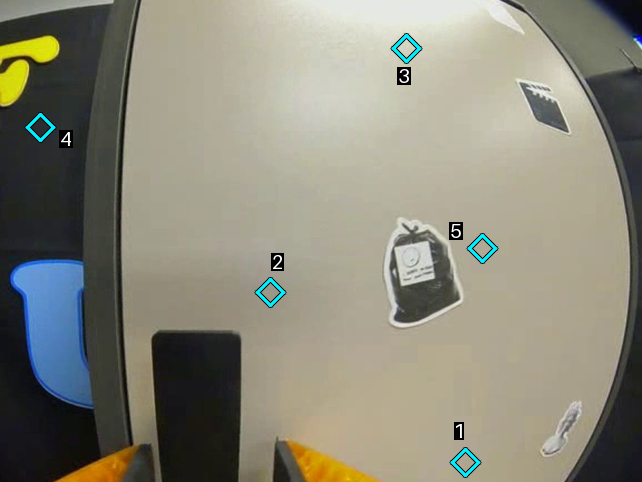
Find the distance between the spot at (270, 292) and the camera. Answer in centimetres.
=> 14.8 cm.
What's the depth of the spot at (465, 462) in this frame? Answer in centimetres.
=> 17.2 cm.
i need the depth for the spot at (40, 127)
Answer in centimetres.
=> 50.7 cm.
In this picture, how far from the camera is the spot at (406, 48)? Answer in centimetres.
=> 18.4 cm.
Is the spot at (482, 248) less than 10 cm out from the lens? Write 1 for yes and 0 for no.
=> 0
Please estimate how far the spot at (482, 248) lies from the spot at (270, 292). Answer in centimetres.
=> 11.3 cm.
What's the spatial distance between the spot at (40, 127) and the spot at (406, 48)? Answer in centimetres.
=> 65.2 cm.
